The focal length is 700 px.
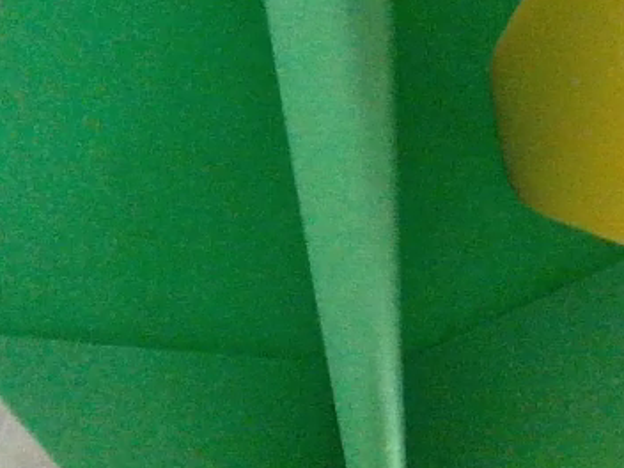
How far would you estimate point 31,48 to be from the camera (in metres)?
0.088

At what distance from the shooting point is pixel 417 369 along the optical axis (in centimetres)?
9.7

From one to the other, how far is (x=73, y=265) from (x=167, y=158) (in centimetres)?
1.8

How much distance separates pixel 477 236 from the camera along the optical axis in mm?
97

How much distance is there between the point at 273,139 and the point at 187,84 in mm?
12

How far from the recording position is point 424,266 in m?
0.097

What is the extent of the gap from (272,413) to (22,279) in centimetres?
3.5

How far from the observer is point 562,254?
99 mm

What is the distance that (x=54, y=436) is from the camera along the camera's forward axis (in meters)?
0.091

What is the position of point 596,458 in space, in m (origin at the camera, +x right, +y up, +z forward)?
(0.044, -0.035, 0.102)

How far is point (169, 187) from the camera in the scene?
90 mm

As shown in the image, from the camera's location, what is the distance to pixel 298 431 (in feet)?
0.303

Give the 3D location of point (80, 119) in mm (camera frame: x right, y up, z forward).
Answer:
(-28, 14, 89)

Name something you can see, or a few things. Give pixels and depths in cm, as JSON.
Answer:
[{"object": "paper plane", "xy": [148, 218], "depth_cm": 9.0}]

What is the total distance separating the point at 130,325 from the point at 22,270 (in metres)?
0.014
